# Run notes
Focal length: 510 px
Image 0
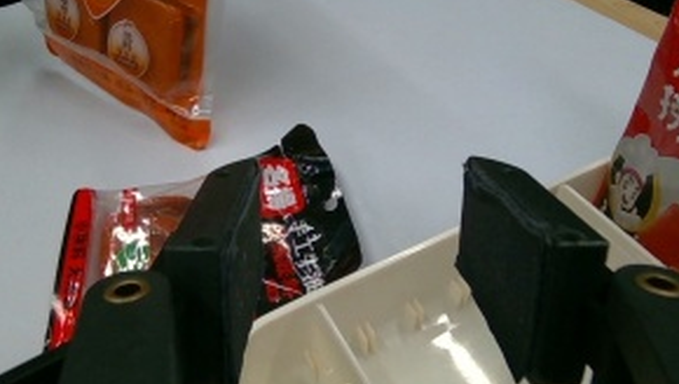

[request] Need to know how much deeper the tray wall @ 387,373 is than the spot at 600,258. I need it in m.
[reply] approximately 0.158 m
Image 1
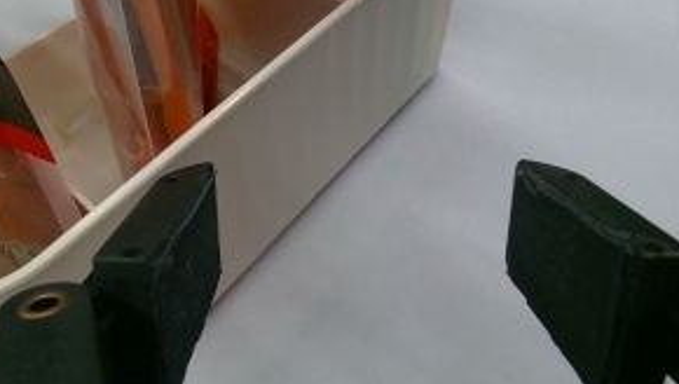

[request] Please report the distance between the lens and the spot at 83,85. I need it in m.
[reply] approximately 0.242 m
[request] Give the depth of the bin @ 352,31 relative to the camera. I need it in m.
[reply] approximately 0.165 m
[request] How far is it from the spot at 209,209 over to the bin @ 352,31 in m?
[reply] approximately 0.096 m
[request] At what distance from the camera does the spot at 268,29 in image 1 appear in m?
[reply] approximately 0.244 m
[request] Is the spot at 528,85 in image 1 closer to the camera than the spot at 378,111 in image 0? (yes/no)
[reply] yes
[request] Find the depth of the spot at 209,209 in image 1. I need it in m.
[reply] approximately 0.092 m
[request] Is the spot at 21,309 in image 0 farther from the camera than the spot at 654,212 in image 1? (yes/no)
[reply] yes
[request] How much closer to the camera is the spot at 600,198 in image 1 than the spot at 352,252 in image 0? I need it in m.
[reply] 0.176 m
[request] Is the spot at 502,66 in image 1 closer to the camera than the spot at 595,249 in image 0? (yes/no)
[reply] no
